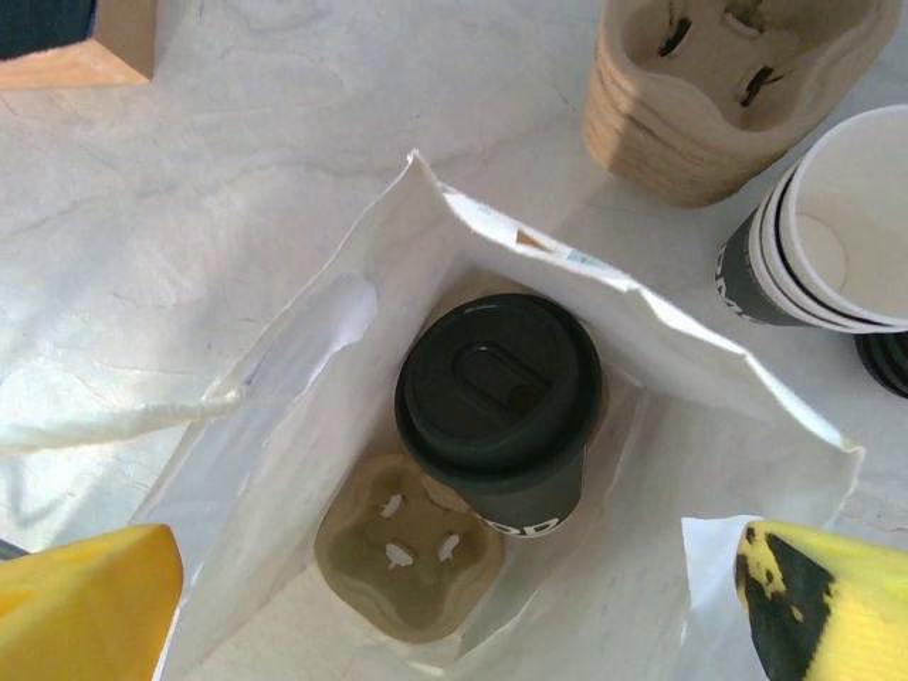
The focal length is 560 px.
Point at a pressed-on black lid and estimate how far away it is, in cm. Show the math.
Position in the image: (500, 386)
Opposite edges: (396, 406), (598, 360)
Size in the image = √((598 - 396)² + (406 - 360)²) = 207 px
Physical size ≈ 8.5 cm
Depth = focal length · physical size / size in the image = 560 · 8.5 / 207 = 23.0 cm
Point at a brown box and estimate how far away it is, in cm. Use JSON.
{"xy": [115, 56], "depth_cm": 39.7}
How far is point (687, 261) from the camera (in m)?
0.366
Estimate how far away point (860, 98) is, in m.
0.354
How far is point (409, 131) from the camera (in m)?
0.399
